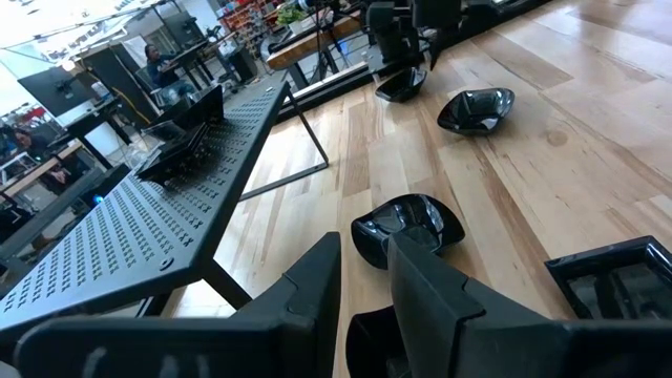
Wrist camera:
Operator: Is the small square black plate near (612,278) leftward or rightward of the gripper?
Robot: right
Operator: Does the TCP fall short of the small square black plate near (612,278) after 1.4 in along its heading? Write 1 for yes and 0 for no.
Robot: 1
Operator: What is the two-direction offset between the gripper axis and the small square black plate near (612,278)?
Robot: right by 6.2 in / down by 2.6 in
